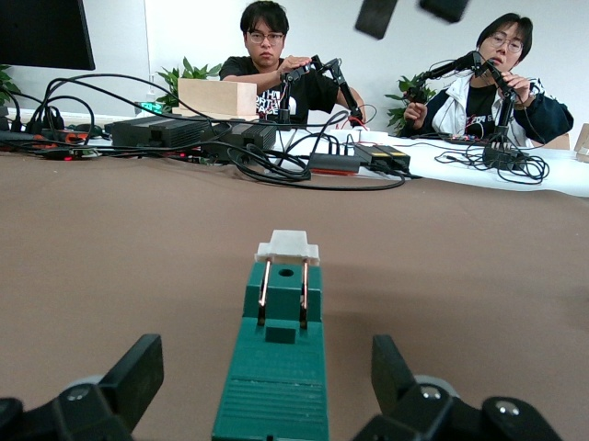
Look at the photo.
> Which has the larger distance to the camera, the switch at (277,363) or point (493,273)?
Measured from the camera, the farther of the switch at (277,363) and point (493,273) is point (493,273).
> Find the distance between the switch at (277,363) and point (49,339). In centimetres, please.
The vector from the switch at (277,363) to point (49,339) has a length of 14.5 cm.
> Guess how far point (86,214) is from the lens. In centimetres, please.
The depth of point (86,214) is 38.7 cm.
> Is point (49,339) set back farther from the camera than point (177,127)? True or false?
false
